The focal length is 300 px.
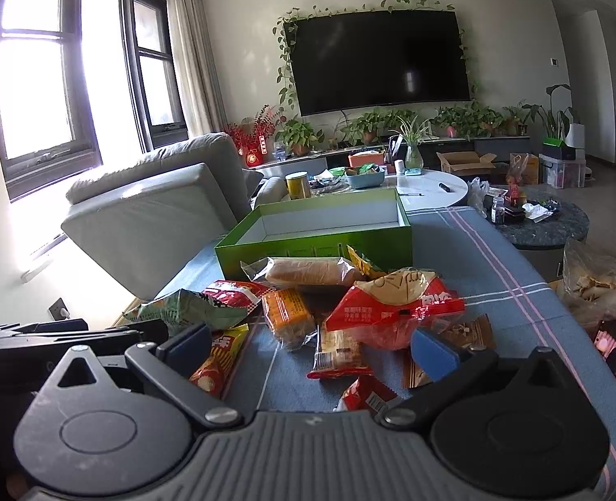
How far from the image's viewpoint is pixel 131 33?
1435mm

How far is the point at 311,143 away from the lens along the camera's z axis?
2.466 meters

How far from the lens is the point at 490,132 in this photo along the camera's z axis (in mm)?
2218

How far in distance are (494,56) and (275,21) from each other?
2.055m

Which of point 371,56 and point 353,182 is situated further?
point 371,56

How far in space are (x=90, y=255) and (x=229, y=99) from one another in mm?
2171

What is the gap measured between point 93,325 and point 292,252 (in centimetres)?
119.3

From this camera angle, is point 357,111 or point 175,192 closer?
point 175,192

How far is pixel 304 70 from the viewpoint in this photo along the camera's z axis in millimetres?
2291

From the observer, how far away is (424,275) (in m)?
0.253

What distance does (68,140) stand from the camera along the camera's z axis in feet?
3.574

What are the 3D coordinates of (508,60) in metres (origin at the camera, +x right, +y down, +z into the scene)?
(1.920, -1.840, 2.038)

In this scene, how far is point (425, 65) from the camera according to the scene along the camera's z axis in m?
2.177

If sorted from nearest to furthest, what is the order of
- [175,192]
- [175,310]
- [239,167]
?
1. [175,310]
2. [175,192]
3. [239,167]

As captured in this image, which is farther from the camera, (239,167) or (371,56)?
(371,56)

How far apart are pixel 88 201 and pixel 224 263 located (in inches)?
23.69

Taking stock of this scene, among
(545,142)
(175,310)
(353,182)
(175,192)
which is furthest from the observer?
(545,142)

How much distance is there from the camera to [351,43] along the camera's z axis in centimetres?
215.2

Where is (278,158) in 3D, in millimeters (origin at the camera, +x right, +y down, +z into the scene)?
(-259, -803, 2568)

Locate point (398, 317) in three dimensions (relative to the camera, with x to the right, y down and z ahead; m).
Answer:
(0.076, 0.056, 0.245)

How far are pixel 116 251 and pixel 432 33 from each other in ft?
9.292

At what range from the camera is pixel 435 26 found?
199.0cm

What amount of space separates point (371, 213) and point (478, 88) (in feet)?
8.633
